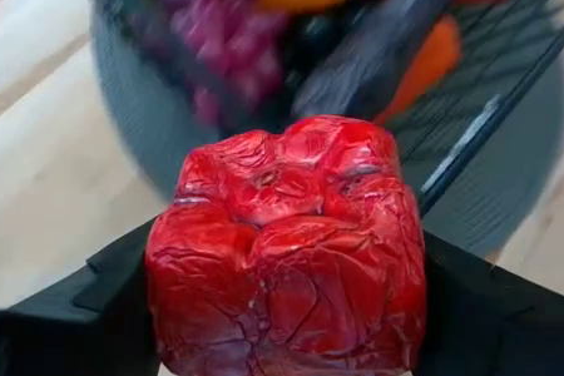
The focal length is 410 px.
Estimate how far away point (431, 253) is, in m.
0.081
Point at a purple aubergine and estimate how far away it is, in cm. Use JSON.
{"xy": [349, 89], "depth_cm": 20.2}
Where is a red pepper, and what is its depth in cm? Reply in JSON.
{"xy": [285, 255], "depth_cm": 7.0}
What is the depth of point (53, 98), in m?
0.258
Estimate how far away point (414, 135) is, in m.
0.293
